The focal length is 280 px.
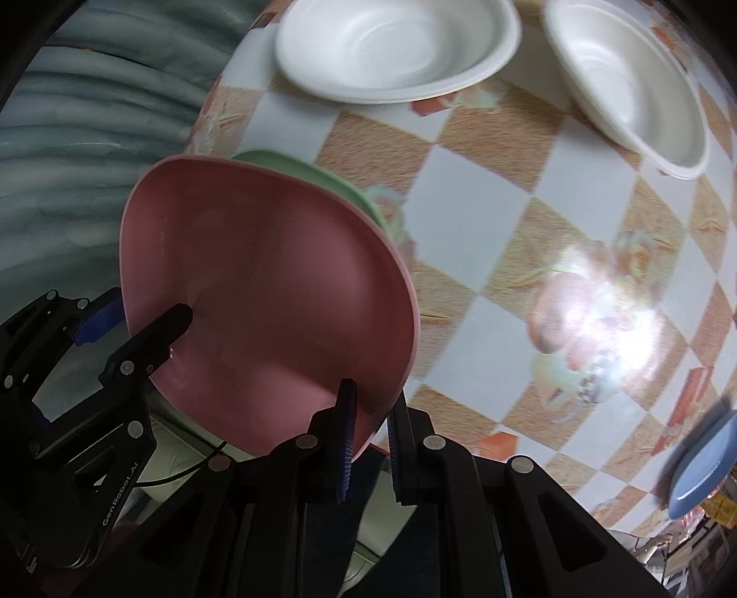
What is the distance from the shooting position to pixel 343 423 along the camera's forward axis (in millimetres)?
90

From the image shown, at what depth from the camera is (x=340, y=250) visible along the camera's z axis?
0.361 ft

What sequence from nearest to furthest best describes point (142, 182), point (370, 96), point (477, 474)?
point (477, 474) → point (142, 182) → point (370, 96)

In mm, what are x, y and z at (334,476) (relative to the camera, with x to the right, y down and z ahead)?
(-10, 45, 69)

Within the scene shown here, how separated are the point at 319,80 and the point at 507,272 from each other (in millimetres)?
171

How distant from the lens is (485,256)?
16.2cm

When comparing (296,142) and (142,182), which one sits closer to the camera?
(142,182)

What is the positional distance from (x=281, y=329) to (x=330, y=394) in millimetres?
42

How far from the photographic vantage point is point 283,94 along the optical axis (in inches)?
6.46

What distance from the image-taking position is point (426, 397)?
0.20m

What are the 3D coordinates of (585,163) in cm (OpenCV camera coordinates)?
(14.0, -9.7, 12.5)

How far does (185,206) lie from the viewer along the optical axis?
0.11 metres

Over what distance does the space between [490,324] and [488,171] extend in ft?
0.32

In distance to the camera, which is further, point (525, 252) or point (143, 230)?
point (525, 252)

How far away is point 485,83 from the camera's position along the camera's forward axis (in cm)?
12.8

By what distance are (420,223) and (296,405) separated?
0.424 feet

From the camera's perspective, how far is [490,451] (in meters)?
0.20
